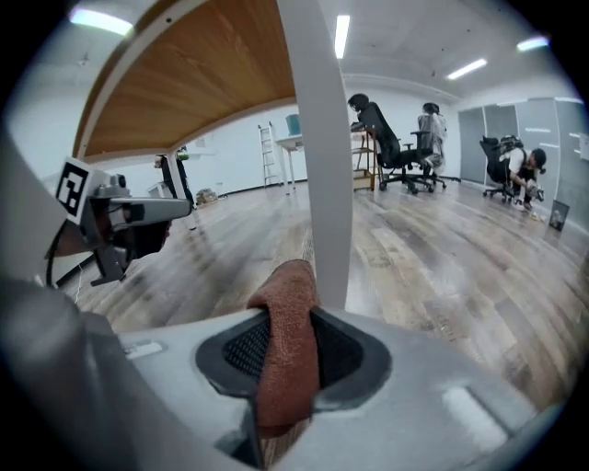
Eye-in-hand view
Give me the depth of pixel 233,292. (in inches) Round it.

14

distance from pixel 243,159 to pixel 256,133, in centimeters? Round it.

87

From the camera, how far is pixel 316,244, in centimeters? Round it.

18

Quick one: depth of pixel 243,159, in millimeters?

3830

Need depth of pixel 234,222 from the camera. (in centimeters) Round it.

103

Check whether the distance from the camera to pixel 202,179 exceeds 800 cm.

no

